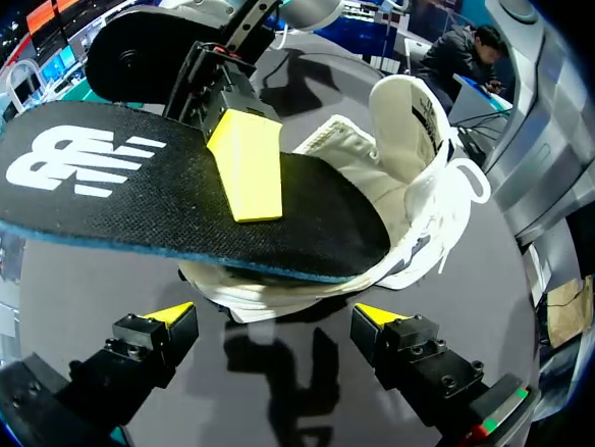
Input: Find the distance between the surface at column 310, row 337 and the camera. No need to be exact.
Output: 7 inches
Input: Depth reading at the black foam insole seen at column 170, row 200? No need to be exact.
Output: 2 inches
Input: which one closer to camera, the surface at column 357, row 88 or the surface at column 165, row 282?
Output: the surface at column 165, row 282
